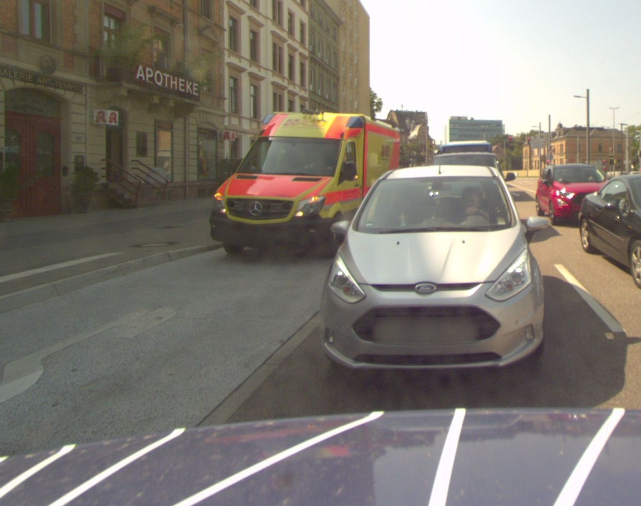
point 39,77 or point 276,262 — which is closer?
point 276,262

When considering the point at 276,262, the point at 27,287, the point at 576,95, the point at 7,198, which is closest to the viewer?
the point at 27,287

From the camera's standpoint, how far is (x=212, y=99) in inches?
1025

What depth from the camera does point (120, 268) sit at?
26.7 ft

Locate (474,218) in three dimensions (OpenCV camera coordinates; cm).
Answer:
(164, -33, 478)

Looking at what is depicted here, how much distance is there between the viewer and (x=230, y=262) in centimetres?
897

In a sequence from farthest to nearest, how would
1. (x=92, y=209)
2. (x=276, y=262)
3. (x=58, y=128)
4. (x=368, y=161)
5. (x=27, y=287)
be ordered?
(x=92, y=209)
(x=58, y=128)
(x=368, y=161)
(x=276, y=262)
(x=27, y=287)

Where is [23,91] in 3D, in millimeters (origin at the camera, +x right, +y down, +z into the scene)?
(-8522, -5065, 16933)

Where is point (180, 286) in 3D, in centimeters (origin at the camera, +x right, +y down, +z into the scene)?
(-174, 40, 745)

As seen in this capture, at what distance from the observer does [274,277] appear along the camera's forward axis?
307 inches

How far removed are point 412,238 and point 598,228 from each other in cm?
308

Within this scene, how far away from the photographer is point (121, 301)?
682 centimetres

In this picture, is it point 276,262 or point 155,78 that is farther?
point 155,78

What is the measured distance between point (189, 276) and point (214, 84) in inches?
714

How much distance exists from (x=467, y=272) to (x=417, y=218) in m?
2.09

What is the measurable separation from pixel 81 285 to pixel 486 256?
18.0 feet

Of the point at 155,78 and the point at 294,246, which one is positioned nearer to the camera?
the point at 294,246

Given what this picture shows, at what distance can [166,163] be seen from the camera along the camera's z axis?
23.7 m

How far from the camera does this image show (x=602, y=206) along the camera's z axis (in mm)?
6388

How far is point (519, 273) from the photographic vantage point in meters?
3.35

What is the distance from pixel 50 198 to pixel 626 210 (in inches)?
703

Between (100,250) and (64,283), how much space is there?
353cm

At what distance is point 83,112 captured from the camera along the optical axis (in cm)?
1862
